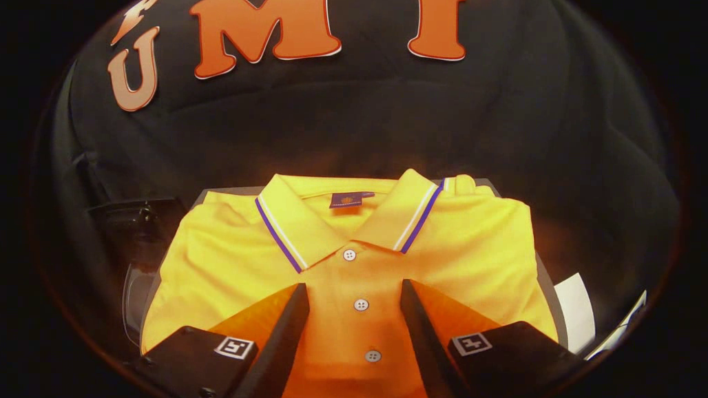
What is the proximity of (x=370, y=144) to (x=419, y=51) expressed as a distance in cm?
31.4

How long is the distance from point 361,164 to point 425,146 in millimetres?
195

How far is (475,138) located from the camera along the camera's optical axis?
1.910 feet

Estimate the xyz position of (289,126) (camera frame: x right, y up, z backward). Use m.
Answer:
(-0.164, 0.212, -0.532)

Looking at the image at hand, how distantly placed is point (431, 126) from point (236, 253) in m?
0.566

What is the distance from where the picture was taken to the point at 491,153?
2.034ft

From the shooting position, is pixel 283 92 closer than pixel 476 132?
Yes

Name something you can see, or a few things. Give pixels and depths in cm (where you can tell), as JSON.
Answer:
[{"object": "folded yellow polo shirt", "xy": [348, 268]}, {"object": "purple neck label", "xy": [350, 200]}, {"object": "square black-and-white marker", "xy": [233, 347], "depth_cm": 6.1}]

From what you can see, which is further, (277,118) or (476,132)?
(476,132)

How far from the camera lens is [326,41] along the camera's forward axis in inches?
14.99

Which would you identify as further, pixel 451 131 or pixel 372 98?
pixel 451 131

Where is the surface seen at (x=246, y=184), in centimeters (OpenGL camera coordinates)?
(-33.8, 5.1, -65.1)

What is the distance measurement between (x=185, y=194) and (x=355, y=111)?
674 millimetres

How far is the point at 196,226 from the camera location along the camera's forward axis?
0.190 meters

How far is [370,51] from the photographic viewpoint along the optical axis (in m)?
0.409

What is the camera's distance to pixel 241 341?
0.067 metres

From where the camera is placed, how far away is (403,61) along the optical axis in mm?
429

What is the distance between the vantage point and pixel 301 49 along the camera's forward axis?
15.31 inches
